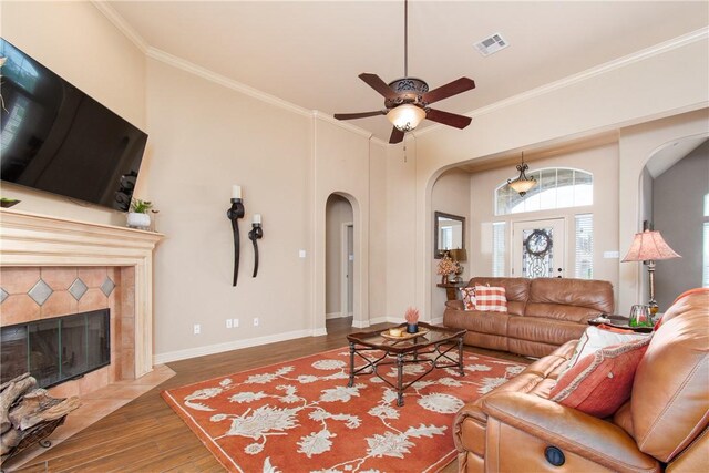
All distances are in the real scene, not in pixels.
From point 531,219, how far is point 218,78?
6113mm

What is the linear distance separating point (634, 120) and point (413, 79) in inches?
112

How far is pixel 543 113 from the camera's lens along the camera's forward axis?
175 inches

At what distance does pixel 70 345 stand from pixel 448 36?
14.9 ft

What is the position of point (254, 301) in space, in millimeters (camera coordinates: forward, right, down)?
(4578, -1376, 897)

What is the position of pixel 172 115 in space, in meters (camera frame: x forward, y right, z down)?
(3.92, -2.14, -1.42)

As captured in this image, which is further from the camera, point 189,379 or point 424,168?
point 424,168

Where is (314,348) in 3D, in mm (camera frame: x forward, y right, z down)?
(4418, -535, 1482)

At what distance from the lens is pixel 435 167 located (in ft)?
18.6

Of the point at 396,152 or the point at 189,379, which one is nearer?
the point at 189,379

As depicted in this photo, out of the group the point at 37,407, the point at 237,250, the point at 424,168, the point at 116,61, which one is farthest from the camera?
the point at 424,168

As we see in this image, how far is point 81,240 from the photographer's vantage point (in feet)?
8.80

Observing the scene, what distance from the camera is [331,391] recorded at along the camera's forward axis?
293cm

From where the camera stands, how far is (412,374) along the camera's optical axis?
3330mm

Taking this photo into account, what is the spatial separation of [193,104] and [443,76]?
315 cm

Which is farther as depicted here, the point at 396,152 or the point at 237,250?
the point at 396,152

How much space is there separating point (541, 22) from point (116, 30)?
13.6ft

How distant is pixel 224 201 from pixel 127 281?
1.46 m

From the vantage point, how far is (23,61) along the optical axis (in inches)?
84.5

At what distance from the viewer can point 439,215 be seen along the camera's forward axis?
6543mm

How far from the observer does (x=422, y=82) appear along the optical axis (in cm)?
275

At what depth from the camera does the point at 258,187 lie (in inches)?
184

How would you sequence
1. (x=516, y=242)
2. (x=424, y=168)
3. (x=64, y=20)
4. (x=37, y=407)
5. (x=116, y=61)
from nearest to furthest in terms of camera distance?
(x=37, y=407) → (x=64, y=20) → (x=116, y=61) → (x=424, y=168) → (x=516, y=242)
